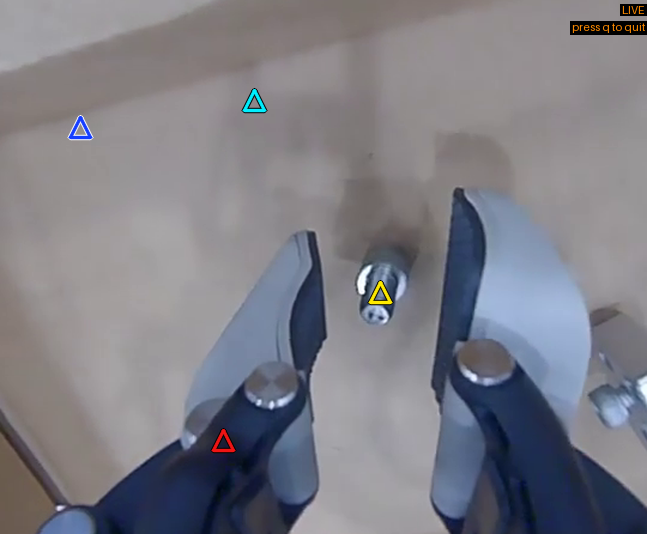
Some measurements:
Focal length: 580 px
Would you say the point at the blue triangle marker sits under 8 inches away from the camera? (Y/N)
Y

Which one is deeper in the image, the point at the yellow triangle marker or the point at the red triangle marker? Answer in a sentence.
When the point at the red triangle marker and the point at the yellow triangle marker are compared by camera distance, the farther is the point at the yellow triangle marker.

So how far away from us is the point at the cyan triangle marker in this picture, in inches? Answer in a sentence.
Relative to the camera, the point at the cyan triangle marker sits at a depth of 5 inches.

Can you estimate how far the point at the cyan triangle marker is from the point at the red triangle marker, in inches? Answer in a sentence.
The distance from the point at the red triangle marker to the point at the cyan triangle marker is 3 inches.

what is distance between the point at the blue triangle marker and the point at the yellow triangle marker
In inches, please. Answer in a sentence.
The real-world distance between the point at the blue triangle marker and the point at the yellow triangle marker is approximately 3 inches.

